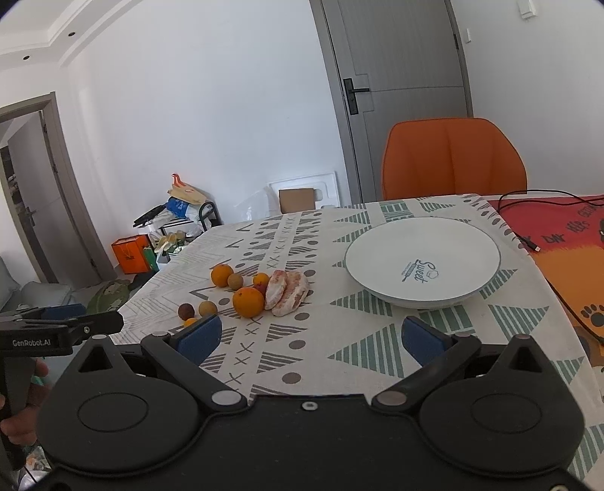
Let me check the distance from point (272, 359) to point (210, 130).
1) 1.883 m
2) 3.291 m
1
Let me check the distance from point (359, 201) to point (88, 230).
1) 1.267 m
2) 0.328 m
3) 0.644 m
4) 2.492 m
4
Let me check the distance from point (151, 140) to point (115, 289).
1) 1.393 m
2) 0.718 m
1
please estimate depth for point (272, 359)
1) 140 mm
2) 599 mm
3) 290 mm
3
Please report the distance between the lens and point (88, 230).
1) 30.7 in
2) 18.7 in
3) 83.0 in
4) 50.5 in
3
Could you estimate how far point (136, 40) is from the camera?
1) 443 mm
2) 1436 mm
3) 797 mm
2
